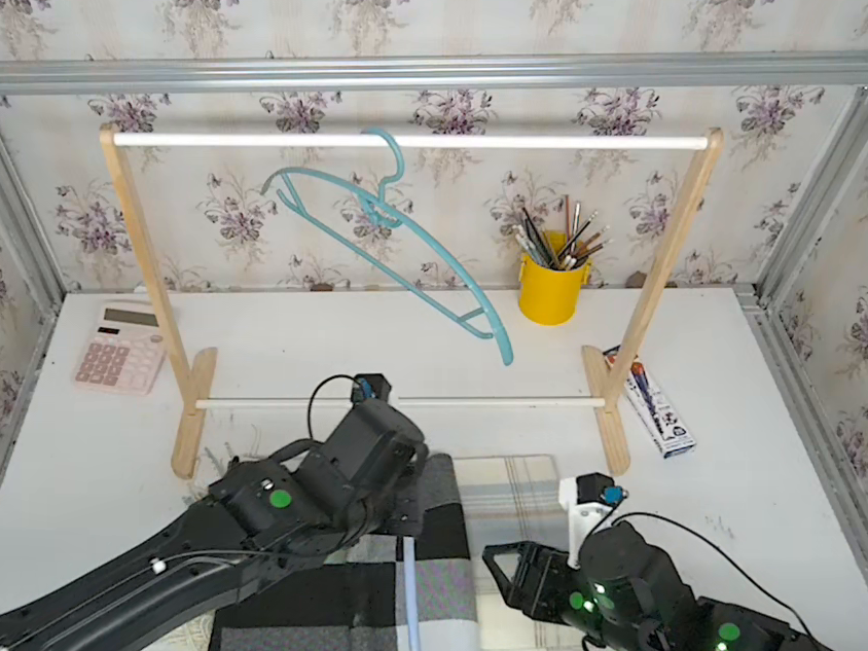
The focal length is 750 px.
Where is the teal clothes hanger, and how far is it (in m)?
(465, 322), 0.821 m
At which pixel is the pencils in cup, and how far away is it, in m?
(579, 241), 1.141 m
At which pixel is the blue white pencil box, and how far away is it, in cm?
(671, 434), 104.5 cm
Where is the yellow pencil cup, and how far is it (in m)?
(549, 296), 1.167 m
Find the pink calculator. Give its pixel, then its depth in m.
(121, 350), 1.129 m
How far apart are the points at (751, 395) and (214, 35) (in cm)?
90.0
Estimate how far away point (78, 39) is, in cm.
95.7
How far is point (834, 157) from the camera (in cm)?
106.8
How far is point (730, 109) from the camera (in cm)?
104.2
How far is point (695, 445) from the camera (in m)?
1.033
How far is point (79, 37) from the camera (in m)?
0.955
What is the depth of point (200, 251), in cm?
121.2
